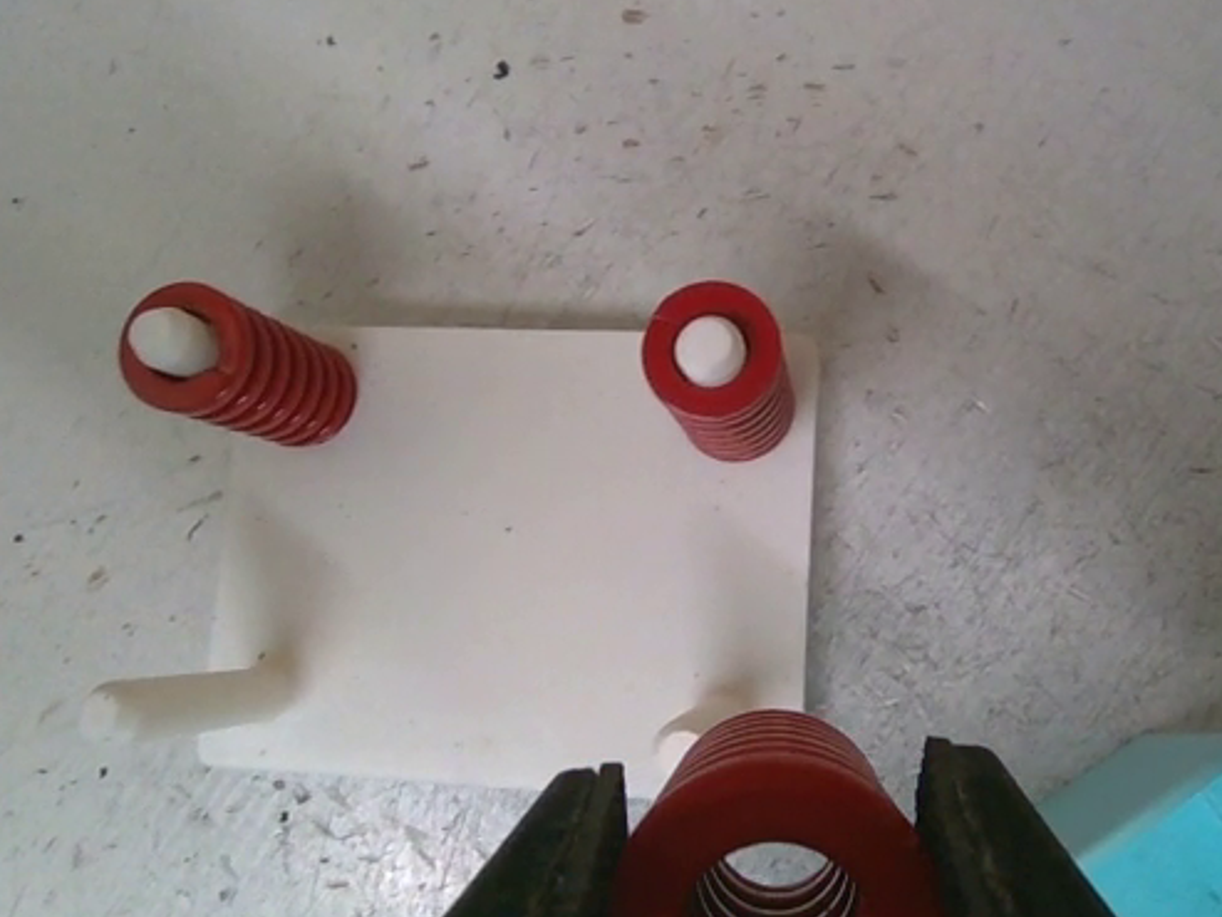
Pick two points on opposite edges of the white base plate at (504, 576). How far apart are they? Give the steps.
True size ≈ 15.6 cm
Edges: (226, 543), (807, 570)
Size in the image = sqrt((807 - 226)^2 + (570 - 543)^2) = 582 px
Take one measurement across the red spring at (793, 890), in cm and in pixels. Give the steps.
True size ≈ 2.8 cm
Edges: (615, 890), (935, 890)
Size in the image = 935 - 615 = 320 px
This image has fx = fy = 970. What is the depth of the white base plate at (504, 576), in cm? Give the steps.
Distance = focal length * true size / size in the image = 970 * 15.6 / 582 = 26.0 cm
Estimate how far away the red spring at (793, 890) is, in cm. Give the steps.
Distance = focal length * true size / size in the image = 970 * 2.8 / 320 = 8.5 cm
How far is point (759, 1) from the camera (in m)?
0.280
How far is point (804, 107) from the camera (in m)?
0.274
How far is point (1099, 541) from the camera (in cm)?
24.9
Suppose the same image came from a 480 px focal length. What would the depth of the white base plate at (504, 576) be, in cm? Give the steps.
Distance = focal length * true size / size in the image = 480 * 15.6 / 582 = 12.9 cm
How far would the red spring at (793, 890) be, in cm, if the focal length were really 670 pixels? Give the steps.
Distance = focal length * true size / size in the image = 670 * 2.8 / 320 = 5.9 cm
